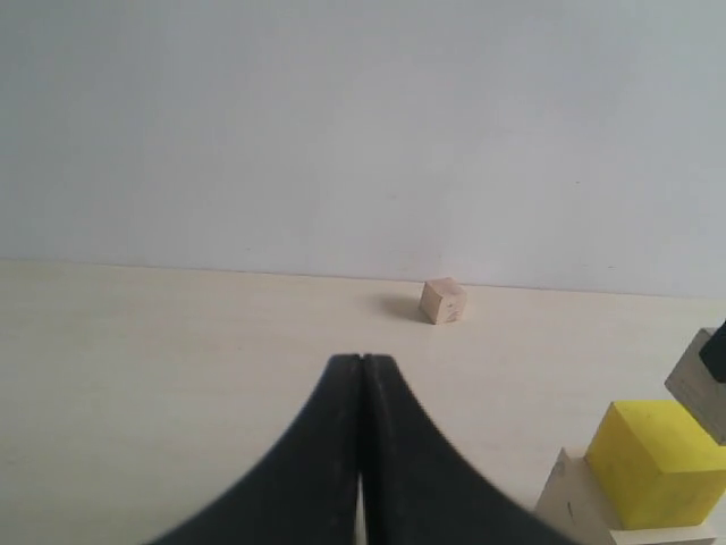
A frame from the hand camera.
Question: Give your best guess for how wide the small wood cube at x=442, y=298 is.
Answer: 5.5 cm

